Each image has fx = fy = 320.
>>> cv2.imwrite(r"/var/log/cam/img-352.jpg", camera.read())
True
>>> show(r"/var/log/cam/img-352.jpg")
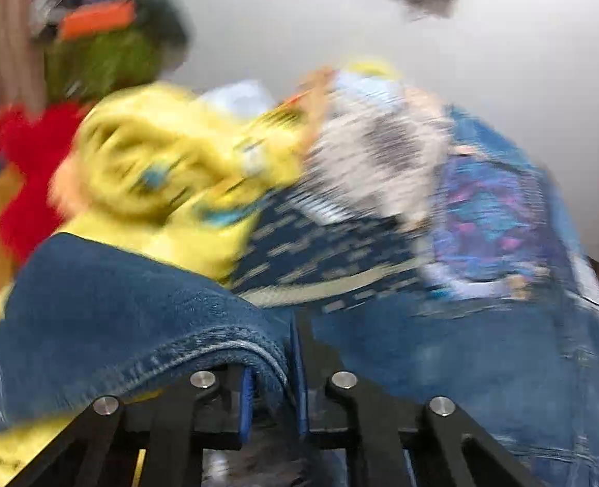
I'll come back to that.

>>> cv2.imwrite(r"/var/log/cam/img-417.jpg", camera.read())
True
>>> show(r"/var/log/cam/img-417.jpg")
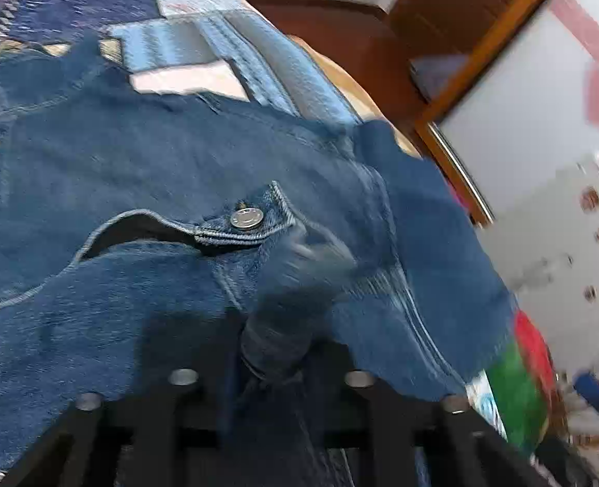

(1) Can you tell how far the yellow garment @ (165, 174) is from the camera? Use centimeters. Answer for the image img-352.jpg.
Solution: 27.7 centimetres
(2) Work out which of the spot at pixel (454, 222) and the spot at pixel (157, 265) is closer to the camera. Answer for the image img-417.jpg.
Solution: the spot at pixel (157, 265)
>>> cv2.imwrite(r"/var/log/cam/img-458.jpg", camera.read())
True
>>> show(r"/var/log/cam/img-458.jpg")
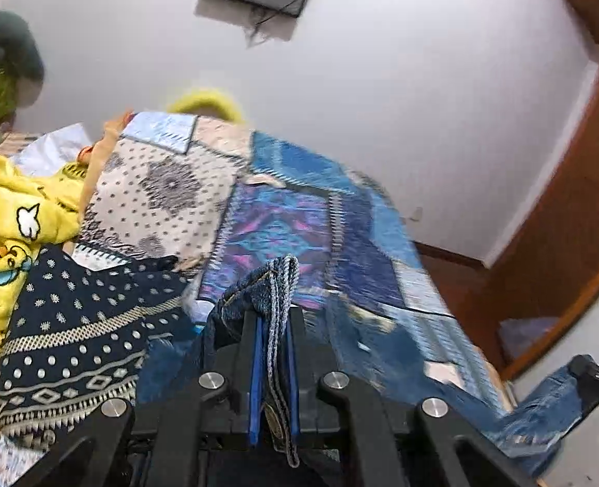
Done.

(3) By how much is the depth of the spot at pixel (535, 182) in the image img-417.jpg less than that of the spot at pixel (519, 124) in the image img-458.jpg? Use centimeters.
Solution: 66.1 centimetres
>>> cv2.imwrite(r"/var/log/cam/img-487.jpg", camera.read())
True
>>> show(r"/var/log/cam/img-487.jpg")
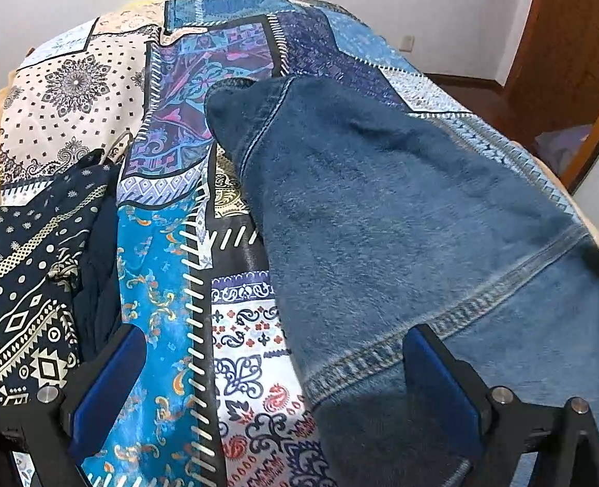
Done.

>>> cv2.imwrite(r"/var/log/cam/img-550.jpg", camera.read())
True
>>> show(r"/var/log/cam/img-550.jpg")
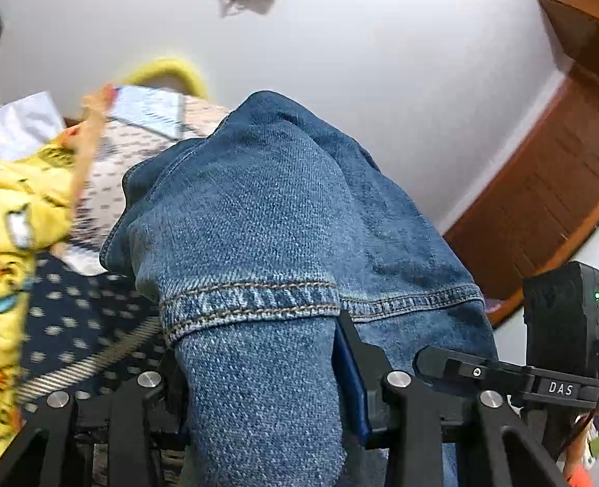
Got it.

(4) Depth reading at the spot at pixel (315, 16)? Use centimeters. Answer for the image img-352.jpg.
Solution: 105.3 centimetres
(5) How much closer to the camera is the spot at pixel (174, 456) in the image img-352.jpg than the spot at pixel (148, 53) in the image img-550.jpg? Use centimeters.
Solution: 93.2 centimetres
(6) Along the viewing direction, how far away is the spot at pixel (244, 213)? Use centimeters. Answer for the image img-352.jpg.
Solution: 29.6 centimetres
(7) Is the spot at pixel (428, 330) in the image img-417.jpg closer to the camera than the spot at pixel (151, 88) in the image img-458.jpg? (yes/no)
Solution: yes
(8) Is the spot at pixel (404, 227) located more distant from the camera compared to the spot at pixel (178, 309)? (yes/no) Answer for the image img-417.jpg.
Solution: yes
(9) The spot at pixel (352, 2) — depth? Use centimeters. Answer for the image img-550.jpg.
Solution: 103.9 centimetres
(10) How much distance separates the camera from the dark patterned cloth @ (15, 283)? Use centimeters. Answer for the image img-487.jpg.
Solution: 19.3 centimetres
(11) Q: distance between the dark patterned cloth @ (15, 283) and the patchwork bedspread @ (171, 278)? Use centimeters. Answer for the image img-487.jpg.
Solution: 16.2 centimetres
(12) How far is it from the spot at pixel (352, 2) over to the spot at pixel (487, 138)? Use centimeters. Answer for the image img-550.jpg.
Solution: 135.1 centimetres
